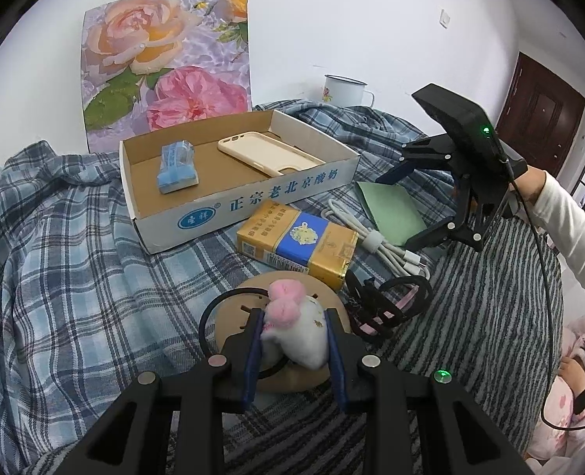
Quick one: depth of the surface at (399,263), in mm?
189mm
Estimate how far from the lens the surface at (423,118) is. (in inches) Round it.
38in
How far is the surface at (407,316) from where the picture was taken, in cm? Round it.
14cm
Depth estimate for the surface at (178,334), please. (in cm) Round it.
13cm
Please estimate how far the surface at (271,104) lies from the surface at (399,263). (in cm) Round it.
39cm
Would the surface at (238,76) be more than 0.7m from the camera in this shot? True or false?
false
